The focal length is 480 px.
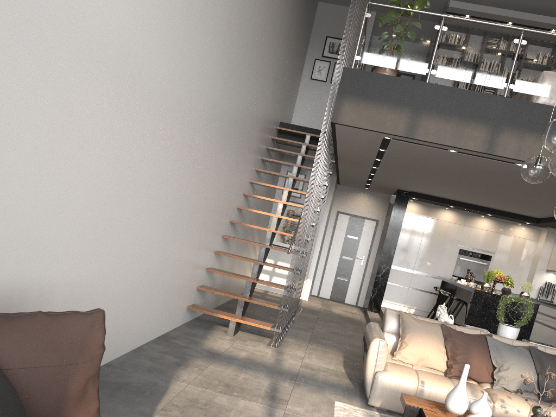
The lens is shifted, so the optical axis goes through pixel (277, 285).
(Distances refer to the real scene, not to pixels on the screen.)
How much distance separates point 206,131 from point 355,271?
22.4 feet

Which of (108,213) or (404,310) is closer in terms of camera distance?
(108,213)

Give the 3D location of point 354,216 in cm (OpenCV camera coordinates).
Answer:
(177, -161, 1100)

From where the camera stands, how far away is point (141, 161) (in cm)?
363

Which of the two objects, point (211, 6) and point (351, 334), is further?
point (351, 334)

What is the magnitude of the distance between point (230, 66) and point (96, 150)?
2.72 meters

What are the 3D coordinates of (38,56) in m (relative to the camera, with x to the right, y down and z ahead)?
(-1.16, -1.11, 2.30)

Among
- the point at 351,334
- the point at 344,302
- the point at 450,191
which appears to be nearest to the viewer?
the point at 351,334

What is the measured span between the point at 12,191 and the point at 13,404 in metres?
1.32

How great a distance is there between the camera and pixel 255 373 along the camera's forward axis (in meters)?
4.48

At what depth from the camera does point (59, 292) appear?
117 inches

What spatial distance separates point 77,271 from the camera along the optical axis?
10.2 ft

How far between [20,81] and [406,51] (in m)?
4.25

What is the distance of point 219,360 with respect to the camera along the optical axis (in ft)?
15.2

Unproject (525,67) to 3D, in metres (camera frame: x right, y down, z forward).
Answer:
(2.62, -2.31, 5.04)

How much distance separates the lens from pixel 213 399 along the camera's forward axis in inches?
143

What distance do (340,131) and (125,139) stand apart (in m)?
3.04

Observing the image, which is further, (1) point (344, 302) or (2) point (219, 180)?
(1) point (344, 302)

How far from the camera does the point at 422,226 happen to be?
386 inches

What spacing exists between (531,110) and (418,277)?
520 centimetres

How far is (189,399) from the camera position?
11.6 ft

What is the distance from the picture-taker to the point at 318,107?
9.75 meters

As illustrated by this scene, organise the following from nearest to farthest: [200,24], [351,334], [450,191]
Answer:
[200,24] < [351,334] < [450,191]
